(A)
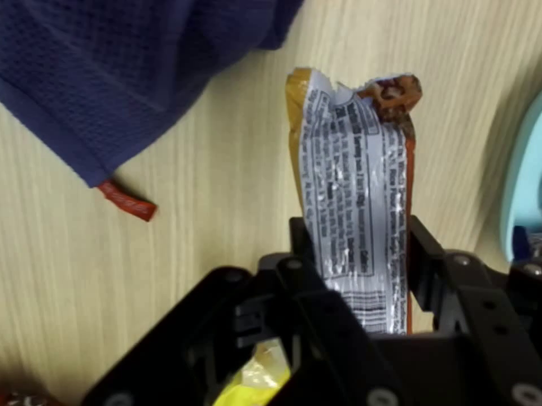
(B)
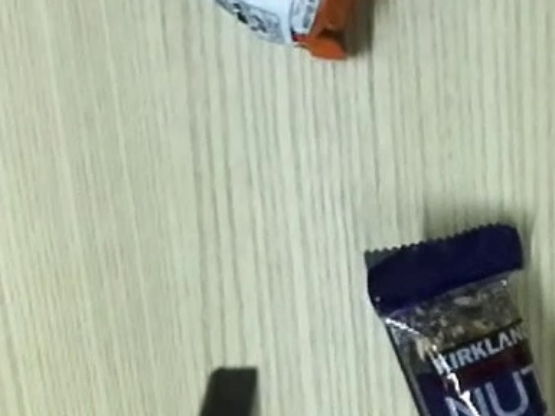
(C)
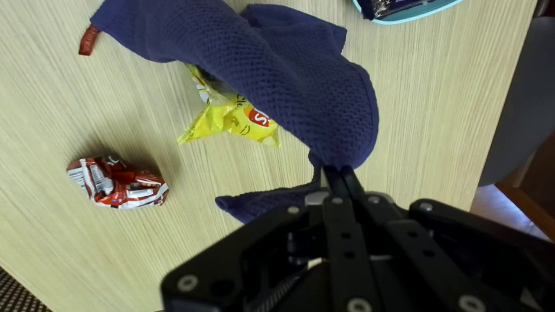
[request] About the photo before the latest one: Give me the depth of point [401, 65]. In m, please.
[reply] 0.307
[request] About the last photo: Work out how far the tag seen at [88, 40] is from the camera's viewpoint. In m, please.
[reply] 0.375
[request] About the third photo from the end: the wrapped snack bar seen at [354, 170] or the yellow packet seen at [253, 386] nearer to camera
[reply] wrapped snack bar
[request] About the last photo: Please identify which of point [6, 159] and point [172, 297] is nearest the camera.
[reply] point [172, 297]
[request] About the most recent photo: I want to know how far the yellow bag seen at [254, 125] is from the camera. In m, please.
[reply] 0.413
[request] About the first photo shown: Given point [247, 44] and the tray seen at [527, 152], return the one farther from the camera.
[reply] tray seen at [527, 152]
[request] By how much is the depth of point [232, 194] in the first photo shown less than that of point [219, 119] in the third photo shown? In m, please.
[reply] 0.089
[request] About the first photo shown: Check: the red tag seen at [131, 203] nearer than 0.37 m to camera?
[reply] yes
